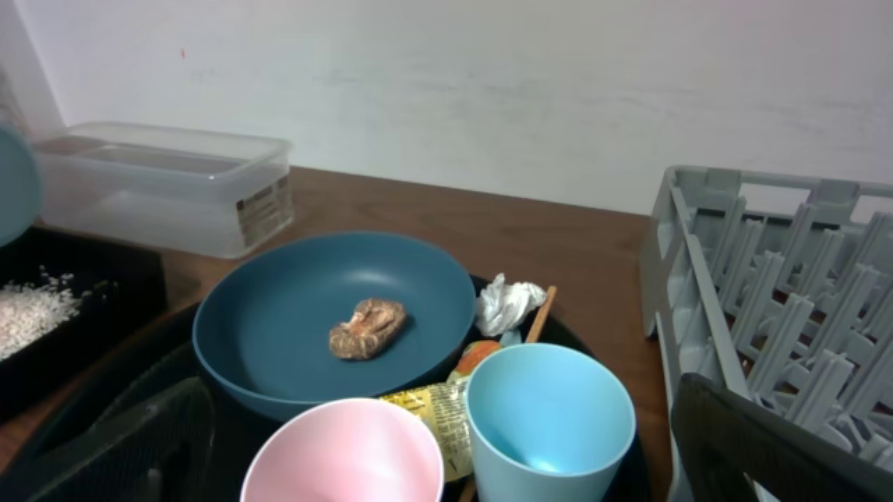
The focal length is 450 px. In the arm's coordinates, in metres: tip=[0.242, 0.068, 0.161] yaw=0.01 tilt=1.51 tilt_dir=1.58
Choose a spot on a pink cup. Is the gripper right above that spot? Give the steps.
Pink cup: at (355, 452)
Going straight down, the gripper lands: below the image
Offset right in the image ≈ -0.043 m
Offset up in the image ≈ 0.075 m
Image right, in the arm's axes = (cos(yaw), sin(yaw)) = (cos(0.01), sin(0.01)) = (1.000, 0.010)
Image up, in the arm's axes = (-sin(yaw), cos(yaw)) = (-0.010, 1.000)
Move = offset right × image right + offset up × image up = -0.043 × (1.000, 0.010) + 0.075 × (-0.010, 1.000) = (-0.044, 0.075) m
New position = tip + move = (0.242, 0.068) + (-0.044, 0.075) = (0.198, 0.143) m
Distance to move = √((-0.044)² + 0.075²) = 0.087 m
Lined up (within 0.02 m)? 0.087 ≥ 0.02, so no
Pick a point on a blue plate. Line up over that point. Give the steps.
Blue plate: at (271, 311)
Going straight down, the gripper lands: below the image
Offset right in the image ≈ -0.149 m
Offset up in the image ≈ 0.241 m
Image right, in the arm's axes = (cos(yaw), sin(yaw)) = (cos(0.01), sin(0.01)) = (1.000, 0.010)
Image up, in the arm's axes = (-sin(yaw), cos(yaw)) = (-0.010, 1.000)
Move = offset right × image right + offset up × image up = -0.149 × (1.000, 0.010) + 0.241 × (-0.010, 1.000) = (-0.151, 0.240) m
New position = tip + move = (0.242, 0.068) + (-0.151, 0.240) = (0.091, 0.308) m
Distance to move = √((-0.151)² + 0.240²) = 0.284 m
Lined up to begin with (within 0.02 m)? 0.284 ≥ 0.02, so no
